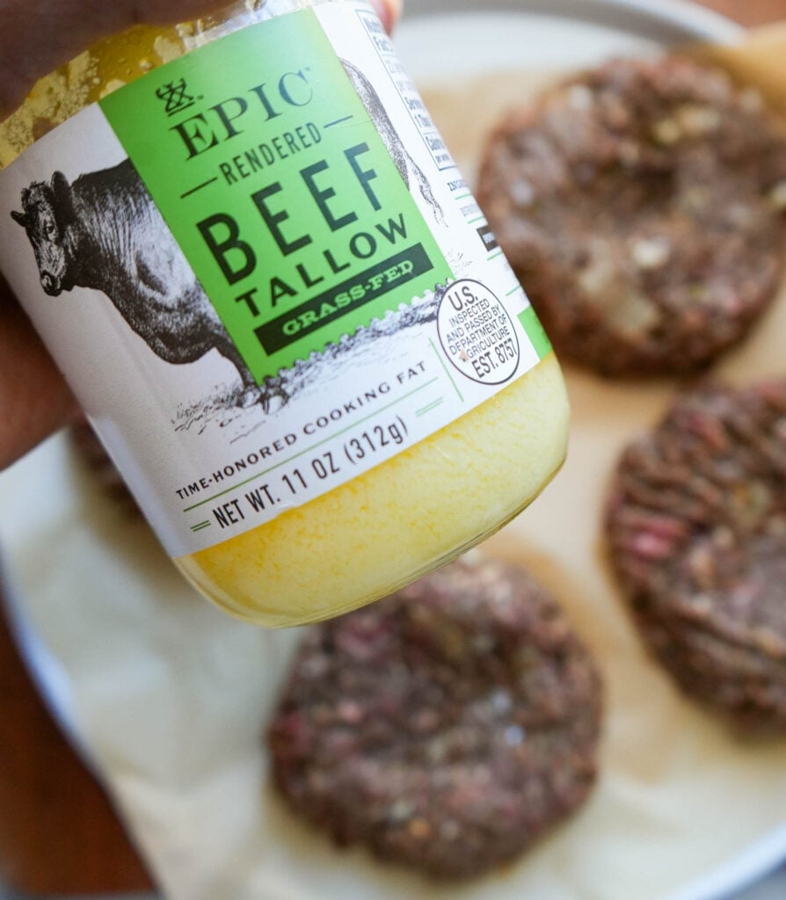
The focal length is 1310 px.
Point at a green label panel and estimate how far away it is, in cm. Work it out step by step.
Pixel: (279, 188)
Edges: (195, 50), (360, 323)
Span in the image = √((360 - 195)² + (323 - 50)²) = 319 px
Real span ≈ 5.7 cm
Distance from the camera = focal length · real span / span in the image = 1310 · 5.7 / 319 = 23.4 cm
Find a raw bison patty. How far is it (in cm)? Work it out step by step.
Pixel: (442, 722)
Edges: (277, 785), (591, 664)
Span in the image = √((591 - 277)² + (785 - 664)²) = 337 px
Real span ≈ 10.2 cm
Distance from the camera = focal length · real span / span in the image = 1310 · 10.2 / 337 = 39.6 cm
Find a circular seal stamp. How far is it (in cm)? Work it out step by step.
Pixel: (477, 333)
Edges: (454, 282), (500, 383)
Span in the image = √((500 - 454)² + (383 - 282)²) = 111 px
Real span ≈ 2.1 cm
Distance from the camera = focal length · real span / span in the image = 1310 · 2.1 / 111 = 24.8 cm
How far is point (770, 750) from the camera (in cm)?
40.4
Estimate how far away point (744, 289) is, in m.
0.406
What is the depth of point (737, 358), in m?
0.426
